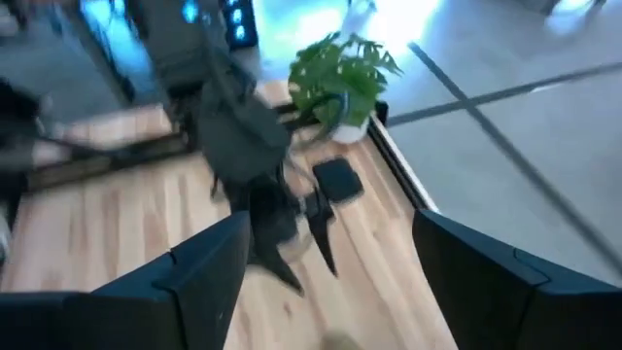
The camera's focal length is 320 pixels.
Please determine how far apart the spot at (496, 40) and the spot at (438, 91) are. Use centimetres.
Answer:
84.5 cm
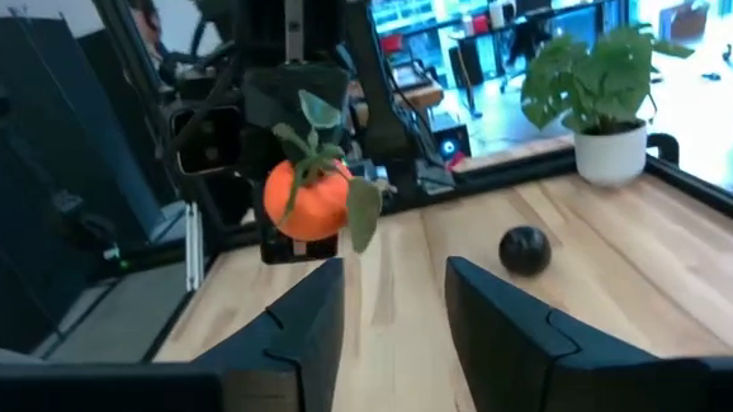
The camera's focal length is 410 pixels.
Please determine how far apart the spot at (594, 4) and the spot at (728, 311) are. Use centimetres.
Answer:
439.5 cm
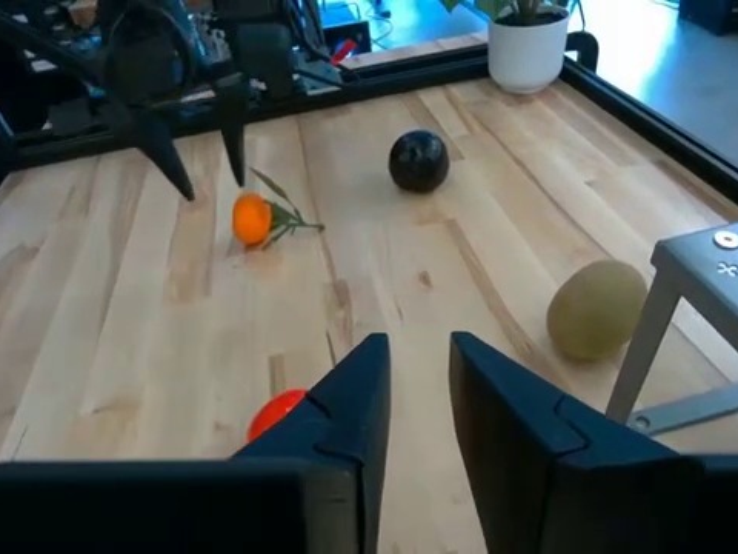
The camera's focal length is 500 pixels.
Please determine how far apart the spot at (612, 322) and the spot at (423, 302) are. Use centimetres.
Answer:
13.3 cm
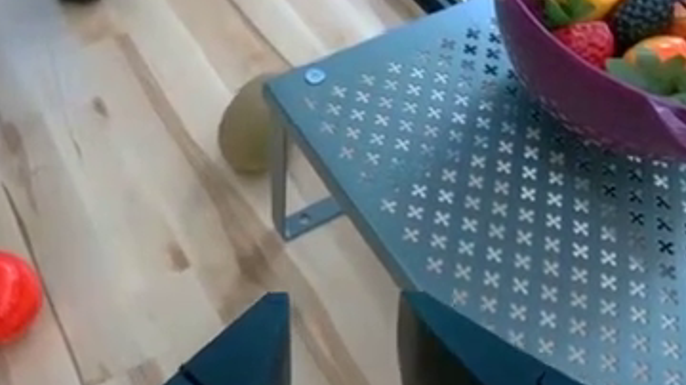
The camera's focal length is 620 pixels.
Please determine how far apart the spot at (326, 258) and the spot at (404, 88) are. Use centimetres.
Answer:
14.0 cm
